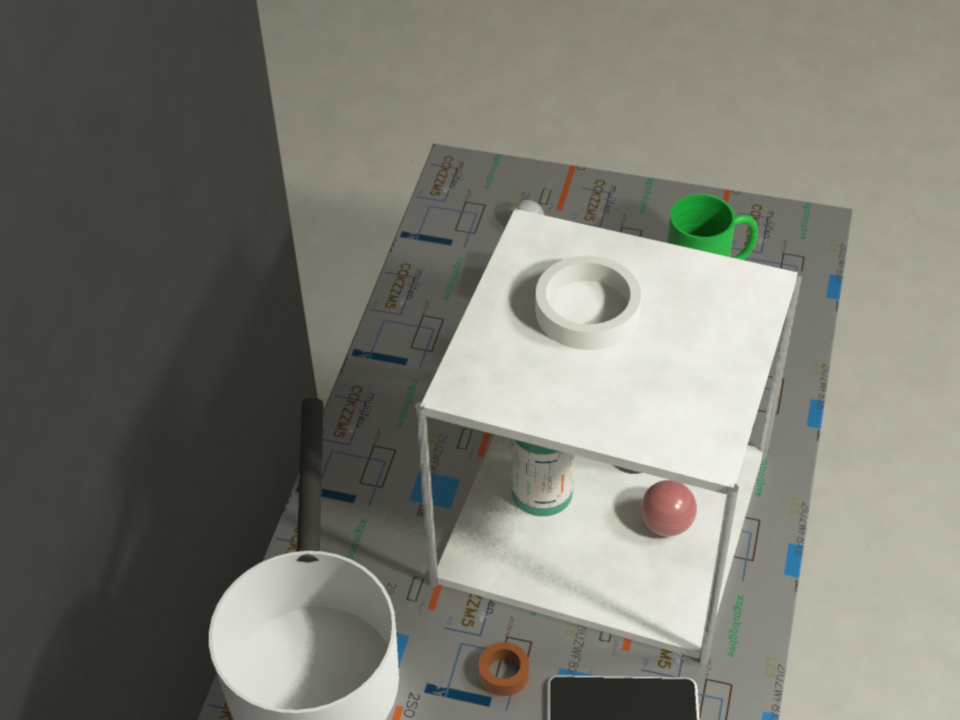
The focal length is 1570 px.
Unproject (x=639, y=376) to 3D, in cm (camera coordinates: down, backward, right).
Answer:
(1.4, -137.4, 14.0)

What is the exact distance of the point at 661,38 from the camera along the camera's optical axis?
10.996 feet

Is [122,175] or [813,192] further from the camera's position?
[813,192]

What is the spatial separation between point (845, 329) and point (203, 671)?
4.276 feet

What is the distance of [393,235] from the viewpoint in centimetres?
297.5

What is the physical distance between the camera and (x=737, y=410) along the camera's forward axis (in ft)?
4.419

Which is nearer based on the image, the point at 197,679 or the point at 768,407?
the point at 768,407

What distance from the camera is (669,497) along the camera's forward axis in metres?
1.548

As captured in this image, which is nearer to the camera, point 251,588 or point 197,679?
point 251,588

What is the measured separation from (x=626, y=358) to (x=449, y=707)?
37.6cm

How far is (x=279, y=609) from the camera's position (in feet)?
5.035

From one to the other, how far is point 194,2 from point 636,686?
879 mm

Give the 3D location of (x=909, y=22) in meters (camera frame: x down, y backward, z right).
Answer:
(-0.727, -3.371, 0.925)

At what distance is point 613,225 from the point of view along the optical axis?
189.8 centimetres

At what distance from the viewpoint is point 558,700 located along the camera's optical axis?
147.1 cm

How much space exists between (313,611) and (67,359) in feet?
1.163

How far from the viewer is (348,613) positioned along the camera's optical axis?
1.543 meters
